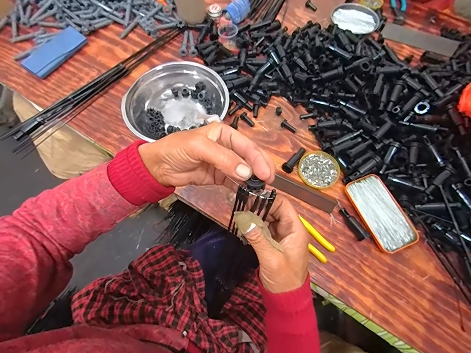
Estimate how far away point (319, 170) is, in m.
0.499
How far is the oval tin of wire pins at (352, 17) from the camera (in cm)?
70.1
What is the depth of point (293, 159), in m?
0.492
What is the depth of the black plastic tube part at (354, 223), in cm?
44.9
